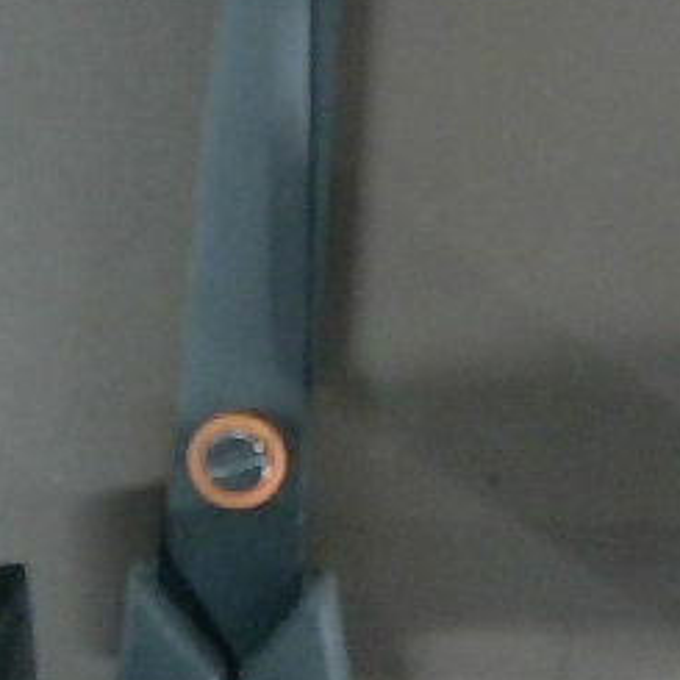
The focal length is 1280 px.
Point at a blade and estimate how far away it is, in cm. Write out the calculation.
Location: (262, 181)
Edges: (205, 147), (327, 156)
Span in pixels = √((327 − 205)² + (156 − 147)²) = 122 px
Physical span ≈ 1.3 cm
Depth = focal length × physical span ÷ span in pixels = 1280 × 1.3 ÷ 122 = 13.6 cm
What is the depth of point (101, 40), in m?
0.14
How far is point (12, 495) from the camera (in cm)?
15.2
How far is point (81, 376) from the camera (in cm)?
14.7
